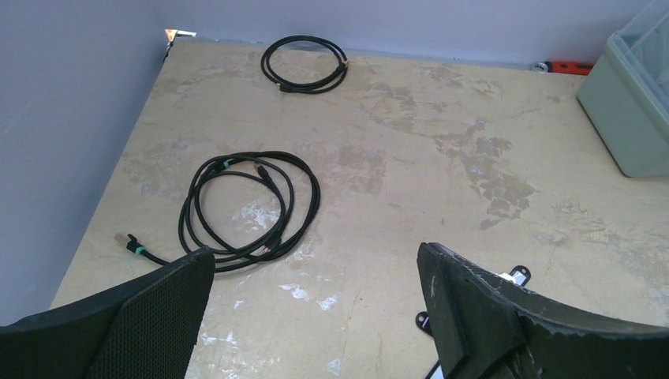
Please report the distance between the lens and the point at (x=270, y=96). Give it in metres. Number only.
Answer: 0.573
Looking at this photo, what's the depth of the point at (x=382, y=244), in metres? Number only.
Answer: 0.451
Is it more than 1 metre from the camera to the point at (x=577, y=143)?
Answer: No
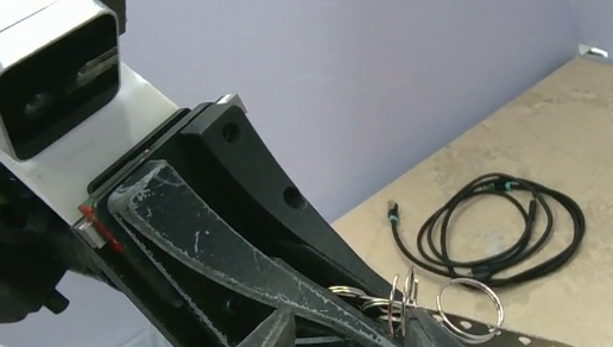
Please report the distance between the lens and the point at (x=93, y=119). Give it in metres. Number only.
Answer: 0.178
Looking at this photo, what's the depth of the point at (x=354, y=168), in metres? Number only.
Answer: 0.783
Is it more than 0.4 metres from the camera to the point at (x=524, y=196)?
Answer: Yes
